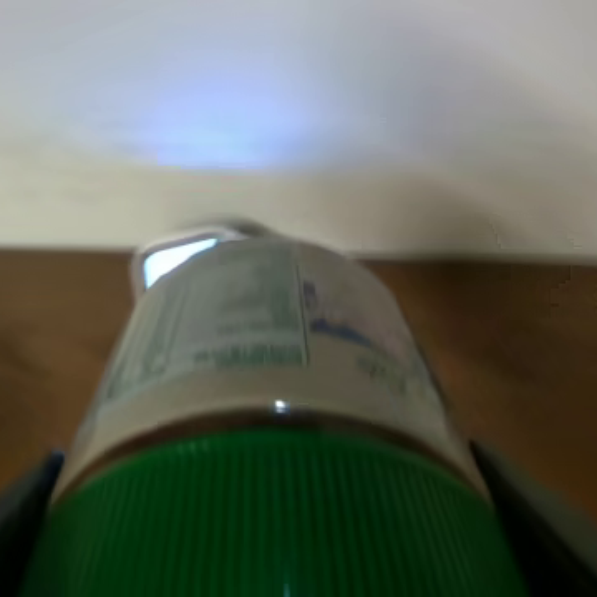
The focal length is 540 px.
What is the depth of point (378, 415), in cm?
6.7
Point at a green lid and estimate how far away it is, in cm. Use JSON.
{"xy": [251, 513], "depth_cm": 5.3}
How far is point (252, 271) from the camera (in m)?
0.088
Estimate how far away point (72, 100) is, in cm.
38.9
